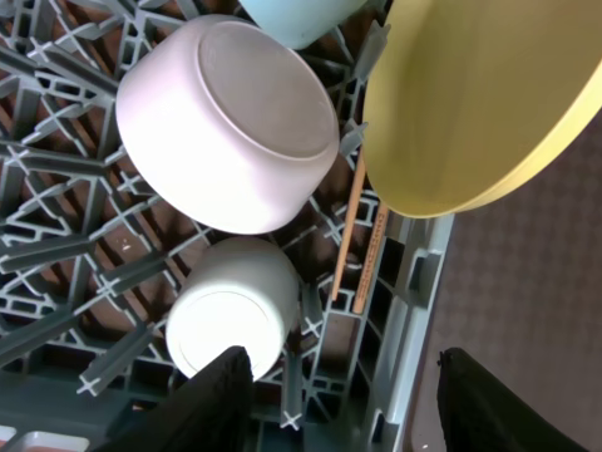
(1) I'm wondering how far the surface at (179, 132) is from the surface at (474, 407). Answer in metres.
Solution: Approx. 0.158 m
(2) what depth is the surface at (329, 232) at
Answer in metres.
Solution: Approx. 0.292 m
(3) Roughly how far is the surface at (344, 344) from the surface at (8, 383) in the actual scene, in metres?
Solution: Approx. 0.226 m
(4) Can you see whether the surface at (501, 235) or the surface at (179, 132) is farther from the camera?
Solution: The surface at (501, 235)
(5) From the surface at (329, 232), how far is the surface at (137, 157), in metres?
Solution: Approx. 0.141 m
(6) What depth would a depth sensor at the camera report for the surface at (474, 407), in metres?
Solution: Approx. 0.069 m
